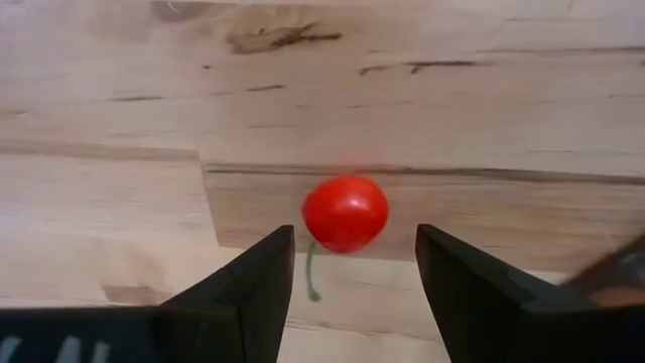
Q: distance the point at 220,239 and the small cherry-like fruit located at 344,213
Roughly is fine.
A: 6 cm
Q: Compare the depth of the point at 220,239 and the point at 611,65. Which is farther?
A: the point at 220,239
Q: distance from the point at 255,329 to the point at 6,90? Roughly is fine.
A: 11 cm
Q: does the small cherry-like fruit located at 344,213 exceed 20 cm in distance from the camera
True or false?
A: false
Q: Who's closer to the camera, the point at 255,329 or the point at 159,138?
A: the point at 255,329
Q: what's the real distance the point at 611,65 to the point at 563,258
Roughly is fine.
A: 7 cm
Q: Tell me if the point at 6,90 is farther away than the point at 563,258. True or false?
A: false
